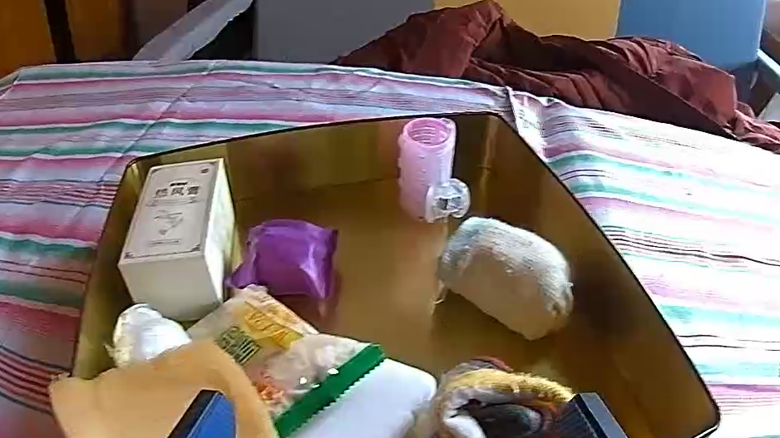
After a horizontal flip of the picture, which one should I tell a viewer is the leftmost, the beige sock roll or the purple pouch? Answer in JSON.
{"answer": "the beige sock roll"}
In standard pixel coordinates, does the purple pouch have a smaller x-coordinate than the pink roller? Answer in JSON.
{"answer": "yes"}
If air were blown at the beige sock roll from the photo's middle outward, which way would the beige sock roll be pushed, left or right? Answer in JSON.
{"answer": "right"}
